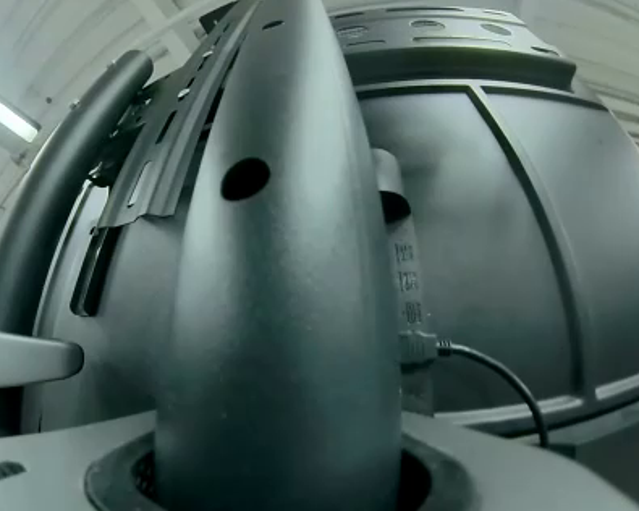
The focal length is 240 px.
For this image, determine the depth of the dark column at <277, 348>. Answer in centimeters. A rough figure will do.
about 6 centimeters
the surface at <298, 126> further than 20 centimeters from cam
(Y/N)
N
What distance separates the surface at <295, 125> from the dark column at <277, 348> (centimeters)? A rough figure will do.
about 7 centimeters
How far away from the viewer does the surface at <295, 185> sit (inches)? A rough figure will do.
about 3 inches
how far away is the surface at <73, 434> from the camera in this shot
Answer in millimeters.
about 41 millimeters
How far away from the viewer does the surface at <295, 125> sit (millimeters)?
about 80 millimeters
